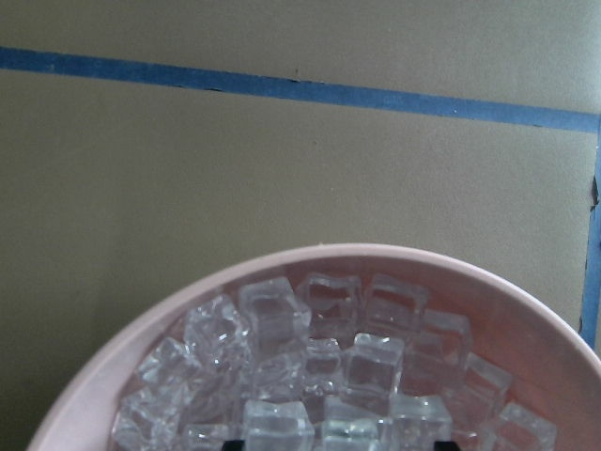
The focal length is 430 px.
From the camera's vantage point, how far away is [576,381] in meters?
0.15

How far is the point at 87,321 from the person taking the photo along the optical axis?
0.21 m

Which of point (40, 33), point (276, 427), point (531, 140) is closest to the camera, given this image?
point (276, 427)

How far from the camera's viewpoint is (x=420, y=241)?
0.754 ft

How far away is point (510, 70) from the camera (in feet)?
0.76

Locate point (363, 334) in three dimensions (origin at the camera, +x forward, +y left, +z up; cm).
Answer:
(17.7, -2.5, -4.5)

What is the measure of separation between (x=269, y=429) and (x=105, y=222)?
0.13m

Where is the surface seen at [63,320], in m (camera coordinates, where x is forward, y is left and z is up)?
(0.213, 0.117, -0.048)

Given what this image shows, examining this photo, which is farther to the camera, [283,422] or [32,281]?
[32,281]

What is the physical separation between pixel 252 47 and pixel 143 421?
0.18 metres

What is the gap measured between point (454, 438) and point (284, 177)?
0.460 ft

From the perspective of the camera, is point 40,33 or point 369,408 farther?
point 40,33

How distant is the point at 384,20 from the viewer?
22.3 cm

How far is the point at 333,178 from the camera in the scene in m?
0.22

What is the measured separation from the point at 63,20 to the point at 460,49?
19.9 cm

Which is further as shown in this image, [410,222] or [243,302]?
[410,222]

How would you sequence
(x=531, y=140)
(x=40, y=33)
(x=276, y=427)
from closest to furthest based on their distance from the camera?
(x=276, y=427), (x=40, y=33), (x=531, y=140)

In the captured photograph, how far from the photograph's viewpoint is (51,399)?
0.21m

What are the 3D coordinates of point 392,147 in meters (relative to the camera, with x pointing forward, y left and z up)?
(0.226, -0.047, 0.040)

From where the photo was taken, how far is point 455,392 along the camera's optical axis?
17.9cm

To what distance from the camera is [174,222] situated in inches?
8.55

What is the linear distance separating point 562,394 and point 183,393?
0.464 ft

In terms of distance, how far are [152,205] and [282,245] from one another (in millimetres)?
68
